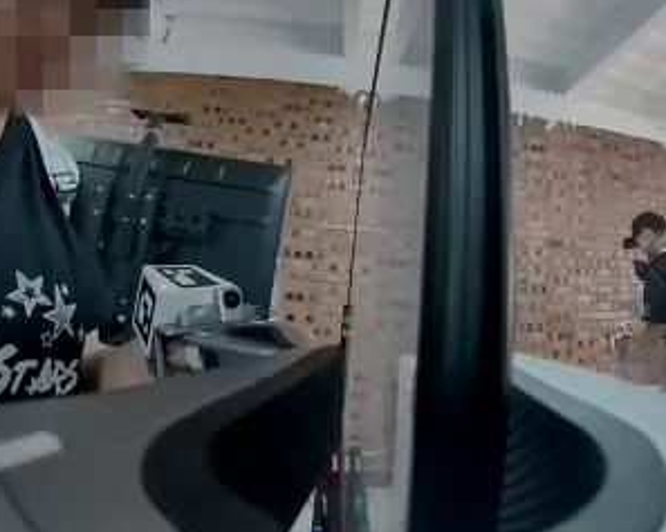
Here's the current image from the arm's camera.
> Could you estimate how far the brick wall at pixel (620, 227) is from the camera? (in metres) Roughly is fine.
~1.7 m
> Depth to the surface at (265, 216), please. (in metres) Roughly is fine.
~1.3 m
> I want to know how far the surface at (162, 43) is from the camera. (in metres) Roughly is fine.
~2.0 m
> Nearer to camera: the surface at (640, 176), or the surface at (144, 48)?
the surface at (640, 176)
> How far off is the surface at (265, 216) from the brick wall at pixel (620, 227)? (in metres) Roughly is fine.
~2.2 m
